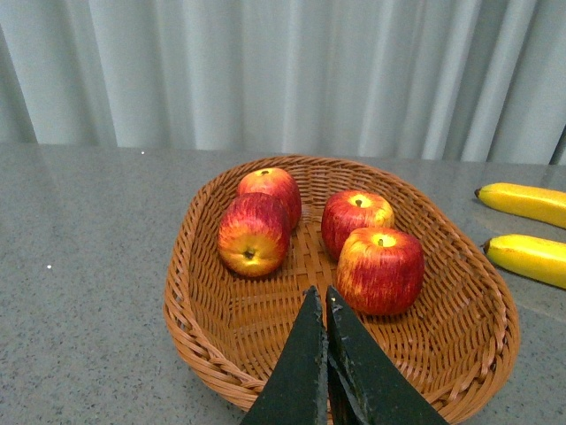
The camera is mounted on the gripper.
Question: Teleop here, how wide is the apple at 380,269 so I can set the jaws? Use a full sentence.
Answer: The apple at 380,269 has a width of 66mm.

